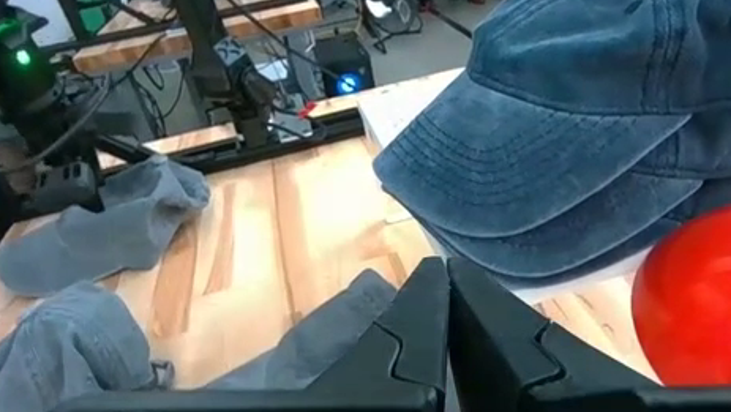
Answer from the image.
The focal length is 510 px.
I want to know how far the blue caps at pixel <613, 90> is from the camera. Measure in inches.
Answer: Estimated at 9 in.
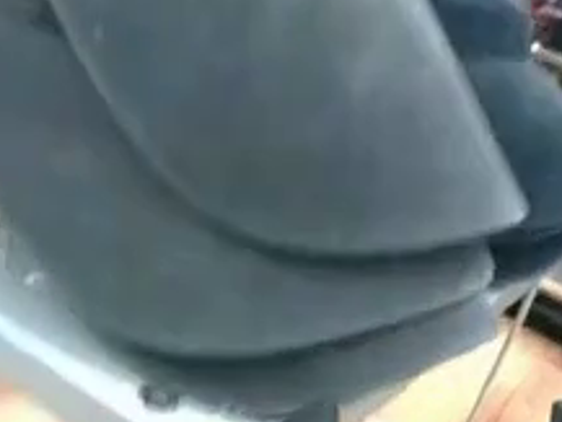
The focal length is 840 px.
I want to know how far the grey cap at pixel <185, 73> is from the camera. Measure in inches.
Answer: Estimated at 9 in.
